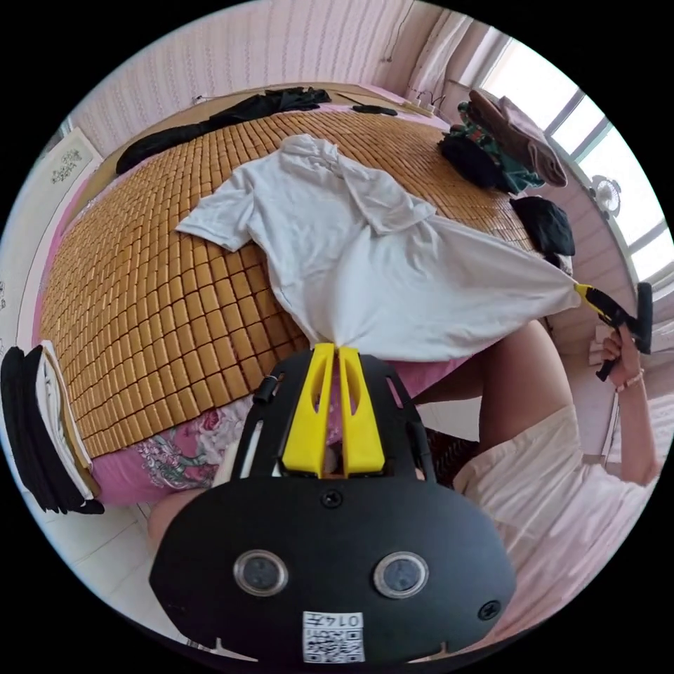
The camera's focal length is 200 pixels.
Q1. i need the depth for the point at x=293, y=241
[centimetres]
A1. I'd estimate 27.9 cm.

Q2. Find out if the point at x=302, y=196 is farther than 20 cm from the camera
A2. Yep

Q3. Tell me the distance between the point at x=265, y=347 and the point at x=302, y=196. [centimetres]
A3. It's about 28.5 cm.

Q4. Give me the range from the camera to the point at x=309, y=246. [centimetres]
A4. Roughly 27.6 cm.

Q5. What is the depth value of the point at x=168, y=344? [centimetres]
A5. That's 23.5 cm.

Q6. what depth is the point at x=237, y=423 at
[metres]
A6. It's 0.235 m away.

